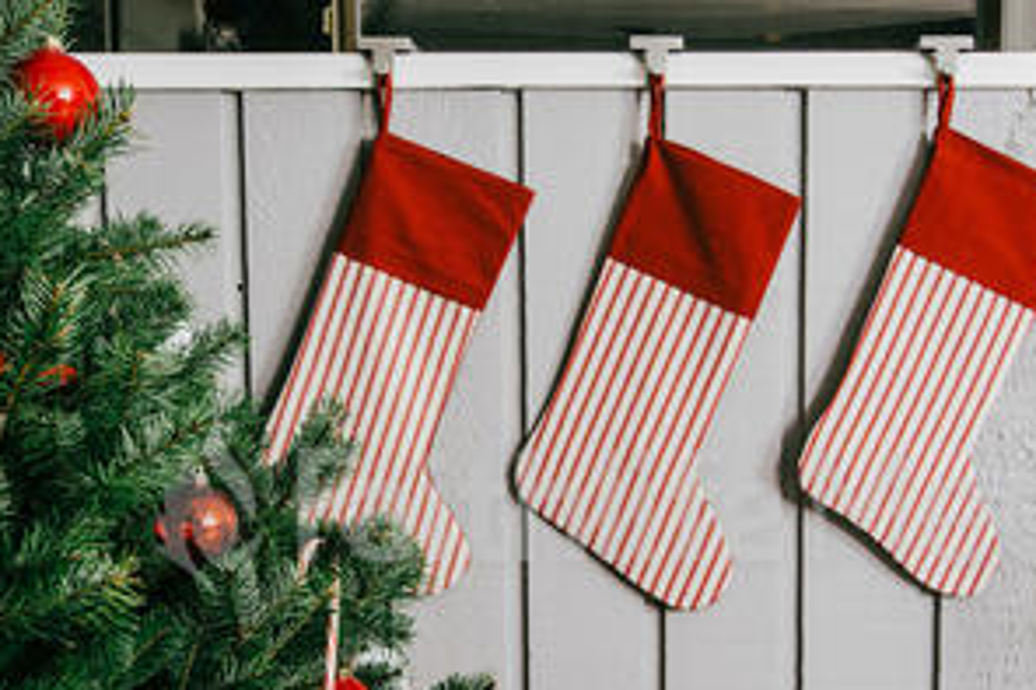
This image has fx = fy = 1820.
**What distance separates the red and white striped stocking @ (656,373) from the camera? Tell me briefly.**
189 centimetres or so.

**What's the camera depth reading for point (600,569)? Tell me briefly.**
The camera is 195 centimetres from point (600,569).

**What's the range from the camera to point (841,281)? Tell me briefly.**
Roughly 191 centimetres from the viewpoint.

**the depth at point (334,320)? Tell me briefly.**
It's 190 centimetres away.

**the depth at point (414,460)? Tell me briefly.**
Somewhere near 189 centimetres.

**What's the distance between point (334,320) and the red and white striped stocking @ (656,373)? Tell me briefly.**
Best guess: 34 centimetres.

